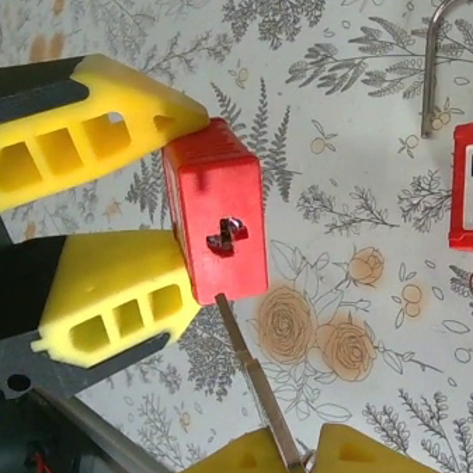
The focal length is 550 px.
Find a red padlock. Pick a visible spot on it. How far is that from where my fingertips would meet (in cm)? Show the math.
Where the fingertips would meet: at (297, 460), depth ≈ 9.3 cm
Red padlock: at (212, 176), depth ≈ 13.1 cm
Forward = object depth − fingertip depth = 13.1 − 9.3 = 3.8 cm
Right of the fingertips ≈ -2.0 cm
Down from the fingertips ≈ -5.4 cm
Distance = √(forward² + right² + down²) = √(3.8² + (-2.0)² + (-5.4)²) = 6.9 cm
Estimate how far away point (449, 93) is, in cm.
22.1
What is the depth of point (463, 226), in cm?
19.2
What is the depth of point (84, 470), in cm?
40.1
